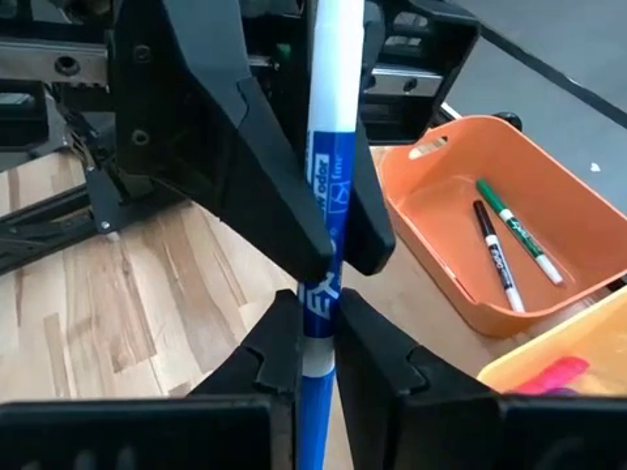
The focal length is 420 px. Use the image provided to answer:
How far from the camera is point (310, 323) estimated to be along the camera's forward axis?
96 mm

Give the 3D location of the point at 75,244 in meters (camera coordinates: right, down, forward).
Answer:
(-0.284, 0.012, 0.481)

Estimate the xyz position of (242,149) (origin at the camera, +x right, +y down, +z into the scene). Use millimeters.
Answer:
(-16, -19, 92)

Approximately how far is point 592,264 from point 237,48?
1.324ft

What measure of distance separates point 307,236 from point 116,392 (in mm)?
374

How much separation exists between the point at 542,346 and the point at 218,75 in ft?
1.03

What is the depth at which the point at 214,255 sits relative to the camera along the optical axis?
1.518ft

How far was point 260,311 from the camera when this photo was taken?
421mm

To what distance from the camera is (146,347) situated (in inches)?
15.84

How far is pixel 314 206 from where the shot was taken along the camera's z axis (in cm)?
8.9

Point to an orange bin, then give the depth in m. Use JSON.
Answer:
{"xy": [533, 235], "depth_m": 0.446}

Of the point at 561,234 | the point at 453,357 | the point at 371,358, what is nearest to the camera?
the point at 371,358

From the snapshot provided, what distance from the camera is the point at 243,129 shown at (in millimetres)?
92

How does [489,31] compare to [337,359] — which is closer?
[337,359]

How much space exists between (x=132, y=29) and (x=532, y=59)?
7.852 feet

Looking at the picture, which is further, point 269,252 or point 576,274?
point 576,274

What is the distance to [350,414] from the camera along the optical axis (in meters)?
0.08

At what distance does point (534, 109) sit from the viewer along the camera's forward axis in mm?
1873

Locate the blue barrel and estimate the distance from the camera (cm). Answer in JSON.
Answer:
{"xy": [321, 294], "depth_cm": 9.4}
